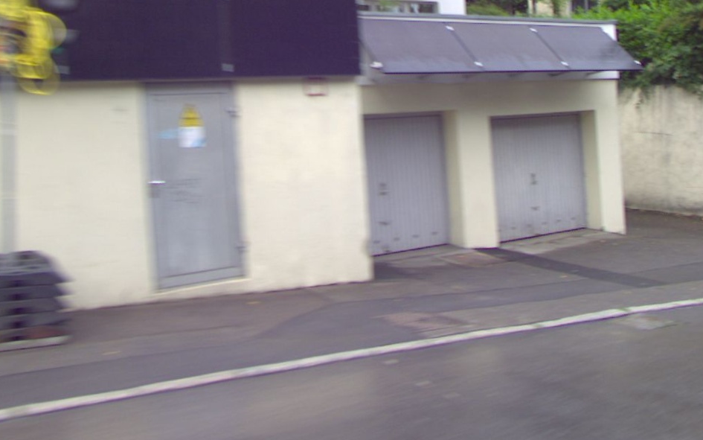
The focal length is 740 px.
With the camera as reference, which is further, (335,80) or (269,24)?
(335,80)

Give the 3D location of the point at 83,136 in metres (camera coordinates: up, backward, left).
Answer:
(0.78, -7.03, 2.63)

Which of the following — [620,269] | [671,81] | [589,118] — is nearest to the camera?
[620,269]

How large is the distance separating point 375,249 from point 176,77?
4476 millimetres

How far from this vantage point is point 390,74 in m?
10.5

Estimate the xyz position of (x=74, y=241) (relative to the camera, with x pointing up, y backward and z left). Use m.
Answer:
(-0.20, -7.05, 2.70)

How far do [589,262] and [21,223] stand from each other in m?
7.28

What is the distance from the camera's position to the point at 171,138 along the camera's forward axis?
7569 mm

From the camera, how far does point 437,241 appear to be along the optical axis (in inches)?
456

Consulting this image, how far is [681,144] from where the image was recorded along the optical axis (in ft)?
52.5

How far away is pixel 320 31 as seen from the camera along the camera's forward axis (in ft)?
27.3

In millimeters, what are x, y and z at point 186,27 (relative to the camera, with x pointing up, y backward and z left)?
(1921, -7416, 1718)

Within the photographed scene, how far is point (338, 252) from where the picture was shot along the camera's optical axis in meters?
8.74

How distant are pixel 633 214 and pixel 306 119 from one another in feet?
32.1

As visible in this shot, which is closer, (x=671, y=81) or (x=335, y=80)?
(x=335, y=80)

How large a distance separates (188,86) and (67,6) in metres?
1.85

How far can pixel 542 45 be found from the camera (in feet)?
37.6

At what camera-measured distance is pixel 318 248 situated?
8575 mm

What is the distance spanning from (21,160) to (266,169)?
2.59 meters

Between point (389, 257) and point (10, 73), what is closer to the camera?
point (10, 73)

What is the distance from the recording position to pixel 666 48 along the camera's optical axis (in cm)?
1593

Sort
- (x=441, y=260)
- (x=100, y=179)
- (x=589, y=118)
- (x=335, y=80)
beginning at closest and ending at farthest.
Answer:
(x=100, y=179) → (x=335, y=80) → (x=441, y=260) → (x=589, y=118)

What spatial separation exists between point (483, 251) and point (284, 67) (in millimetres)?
4618
